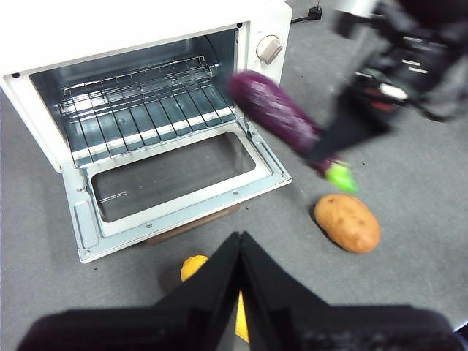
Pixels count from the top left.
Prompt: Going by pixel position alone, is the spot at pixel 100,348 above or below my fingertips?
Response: below

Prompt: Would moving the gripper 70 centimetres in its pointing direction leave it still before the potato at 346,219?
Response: no

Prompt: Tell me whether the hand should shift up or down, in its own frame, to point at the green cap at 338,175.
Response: down

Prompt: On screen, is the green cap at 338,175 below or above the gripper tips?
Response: above

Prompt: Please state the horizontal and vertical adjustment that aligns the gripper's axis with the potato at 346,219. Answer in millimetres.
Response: right 138 / down 133

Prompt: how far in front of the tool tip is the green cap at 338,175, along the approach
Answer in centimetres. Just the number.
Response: 17.1

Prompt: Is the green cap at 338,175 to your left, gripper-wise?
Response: no

